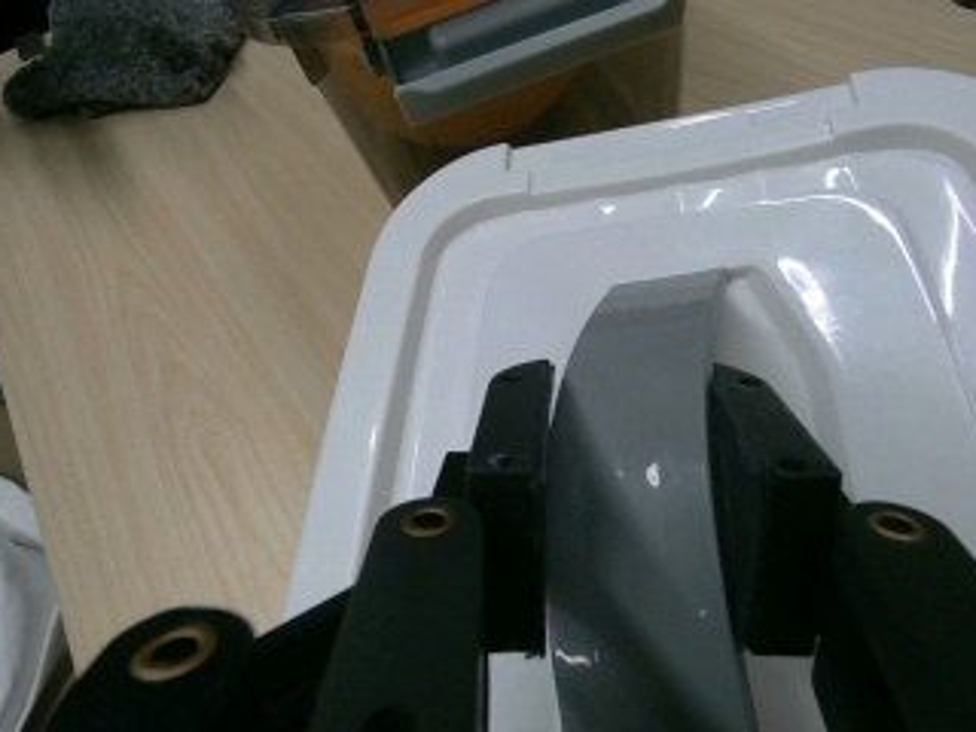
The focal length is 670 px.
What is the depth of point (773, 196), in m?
0.16
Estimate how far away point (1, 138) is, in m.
0.45
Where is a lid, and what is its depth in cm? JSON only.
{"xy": [947, 315], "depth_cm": 12.6}
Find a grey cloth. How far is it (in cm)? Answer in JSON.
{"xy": [138, 53], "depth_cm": 42.6}
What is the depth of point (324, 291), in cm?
30.7
